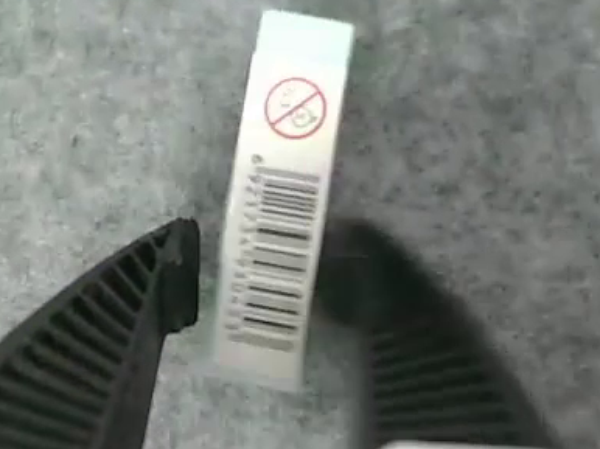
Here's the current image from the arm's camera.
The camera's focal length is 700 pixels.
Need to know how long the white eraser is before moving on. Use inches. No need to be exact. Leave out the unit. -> 2
